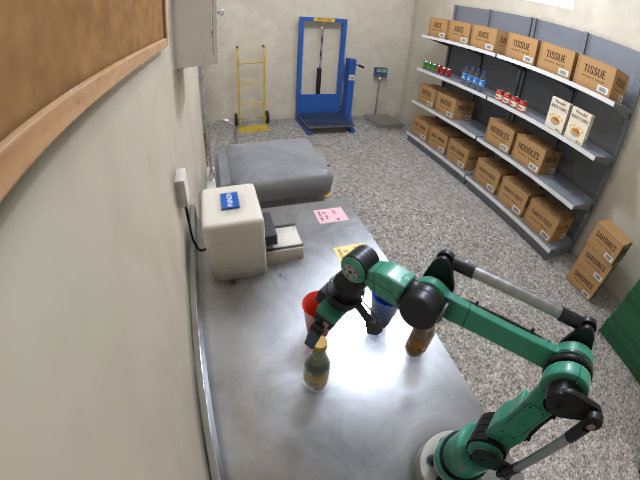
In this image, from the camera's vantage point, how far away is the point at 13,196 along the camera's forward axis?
4.95 inches

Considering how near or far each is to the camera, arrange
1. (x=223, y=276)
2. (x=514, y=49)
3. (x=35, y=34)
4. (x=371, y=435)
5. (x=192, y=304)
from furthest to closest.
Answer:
(x=514, y=49) > (x=223, y=276) > (x=192, y=304) > (x=371, y=435) > (x=35, y=34)

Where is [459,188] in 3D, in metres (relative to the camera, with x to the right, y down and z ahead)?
(1.522, -0.562, 3.324)

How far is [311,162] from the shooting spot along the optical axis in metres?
1.521

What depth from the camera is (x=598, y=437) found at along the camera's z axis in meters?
1.185

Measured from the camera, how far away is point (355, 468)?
1.744ft

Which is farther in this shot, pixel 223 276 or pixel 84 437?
pixel 223 276

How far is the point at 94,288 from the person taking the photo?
9.13 inches

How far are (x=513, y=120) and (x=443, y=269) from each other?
137.00 inches

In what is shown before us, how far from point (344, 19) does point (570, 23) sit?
115.74 inches

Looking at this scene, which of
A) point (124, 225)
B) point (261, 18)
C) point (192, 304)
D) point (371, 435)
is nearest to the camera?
point (124, 225)

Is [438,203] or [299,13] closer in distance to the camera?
[438,203]

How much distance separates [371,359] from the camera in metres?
0.739

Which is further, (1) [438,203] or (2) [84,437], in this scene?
(1) [438,203]

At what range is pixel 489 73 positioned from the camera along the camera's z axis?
121.90 inches

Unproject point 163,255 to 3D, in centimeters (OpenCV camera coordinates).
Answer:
(-28.6, 2.8, 55.2)

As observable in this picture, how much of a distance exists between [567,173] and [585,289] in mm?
1113

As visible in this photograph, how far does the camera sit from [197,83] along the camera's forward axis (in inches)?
90.41

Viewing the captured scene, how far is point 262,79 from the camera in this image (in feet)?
13.831

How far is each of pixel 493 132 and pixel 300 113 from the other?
275.9 cm

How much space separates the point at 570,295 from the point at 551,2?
9.073ft

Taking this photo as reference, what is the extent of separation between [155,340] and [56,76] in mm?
348

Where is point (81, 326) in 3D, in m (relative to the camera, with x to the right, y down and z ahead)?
(-0.178, 0.065, 0.193)
